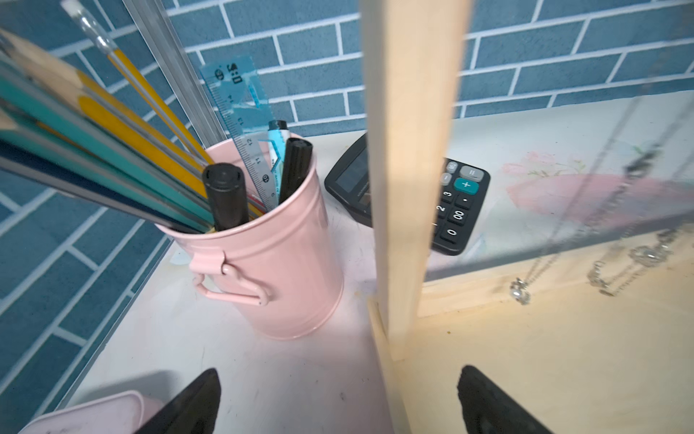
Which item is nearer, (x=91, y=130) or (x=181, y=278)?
(x=91, y=130)

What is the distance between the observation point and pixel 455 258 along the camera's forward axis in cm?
21.3

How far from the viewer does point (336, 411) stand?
0.503ft

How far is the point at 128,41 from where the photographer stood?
309mm

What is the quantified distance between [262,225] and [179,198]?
0.136 ft

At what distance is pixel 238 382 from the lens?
0.175 m

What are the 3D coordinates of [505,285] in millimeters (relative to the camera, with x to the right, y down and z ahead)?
(115, 34, 167)

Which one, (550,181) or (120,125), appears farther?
(550,181)

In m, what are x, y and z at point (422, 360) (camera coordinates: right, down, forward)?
(0.055, 0.079, 0.162)

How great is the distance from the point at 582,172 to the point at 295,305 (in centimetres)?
31.7

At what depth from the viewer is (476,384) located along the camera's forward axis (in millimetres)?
84

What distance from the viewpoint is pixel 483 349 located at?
0.529ft

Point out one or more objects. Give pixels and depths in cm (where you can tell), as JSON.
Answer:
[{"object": "necklace", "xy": [520, 291]}, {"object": "pink pencil cup", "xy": [281, 263], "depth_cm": 13.5}]

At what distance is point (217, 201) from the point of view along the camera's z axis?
0.115 metres

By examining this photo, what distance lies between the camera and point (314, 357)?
17.7 centimetres

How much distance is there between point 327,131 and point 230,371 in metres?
0.336

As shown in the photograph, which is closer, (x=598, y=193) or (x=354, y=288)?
(x=354, y=288)

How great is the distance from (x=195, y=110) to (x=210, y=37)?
10.1cm
